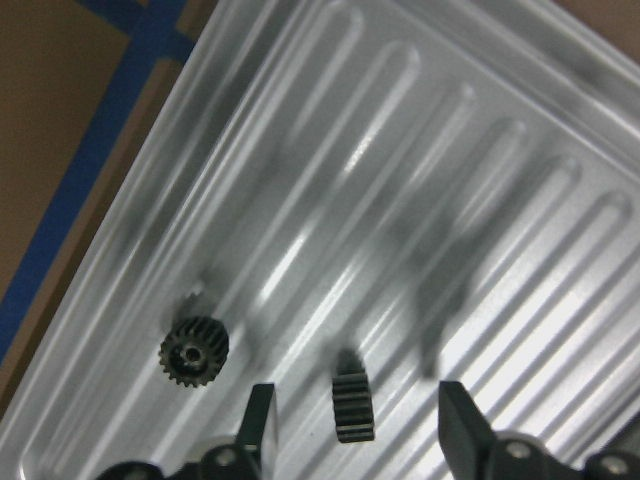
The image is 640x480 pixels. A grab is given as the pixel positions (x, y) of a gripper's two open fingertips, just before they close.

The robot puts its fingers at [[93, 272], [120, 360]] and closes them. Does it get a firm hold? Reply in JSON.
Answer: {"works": false, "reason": "misses"}

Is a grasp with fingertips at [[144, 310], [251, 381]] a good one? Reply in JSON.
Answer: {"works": true}

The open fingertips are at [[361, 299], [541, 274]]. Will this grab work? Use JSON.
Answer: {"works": false, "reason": "misses"}

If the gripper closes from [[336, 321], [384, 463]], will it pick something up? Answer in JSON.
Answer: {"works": true}

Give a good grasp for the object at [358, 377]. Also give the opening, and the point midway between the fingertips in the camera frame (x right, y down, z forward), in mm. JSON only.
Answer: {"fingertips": [[305, 406], [405, 388]], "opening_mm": 35, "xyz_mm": [10, 55, 159]}

